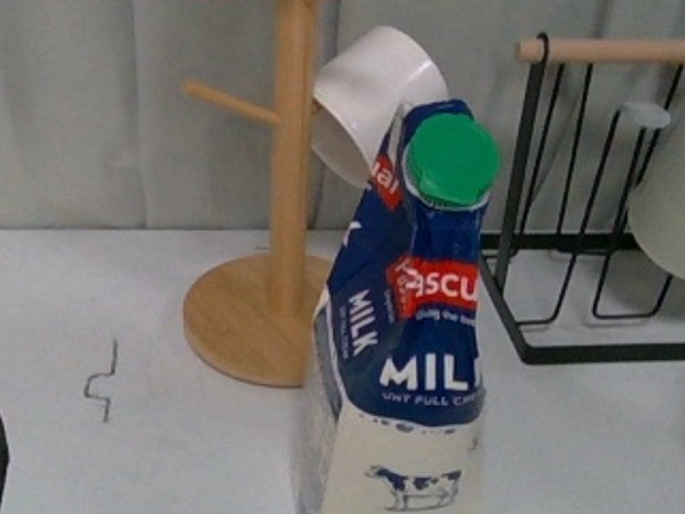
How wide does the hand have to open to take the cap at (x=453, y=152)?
Something like 3.0 cm.
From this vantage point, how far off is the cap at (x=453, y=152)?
Depth: 28.1 cm.
